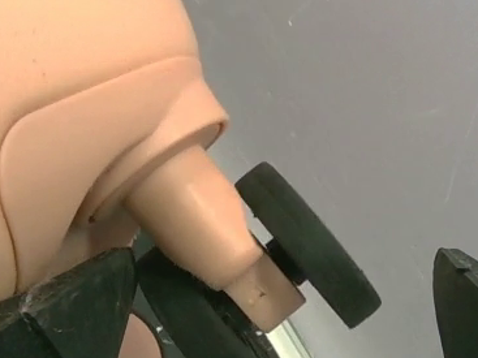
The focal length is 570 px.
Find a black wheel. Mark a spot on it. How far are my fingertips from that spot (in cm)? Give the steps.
Where the fingertips would meet: at (279, 260), depth ≈ 14.9 cm
Black wheel: at (210, 330), depth ≈ 13.2 cm
Ahead = object depth − fingertip depth = 13.2 − 14.9 = -1.7 cm
Right of the fingertips ≈ -1.5 cm
Down from the fingertips ≈ 1.4 cm
Straight-line distance = √(ahead² + right² + down²) = √((-1.7)² + (-1.5)² + 1.4²) = 2.7 cm
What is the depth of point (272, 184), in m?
0.139
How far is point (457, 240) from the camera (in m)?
0.311
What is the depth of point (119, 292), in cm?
13.6
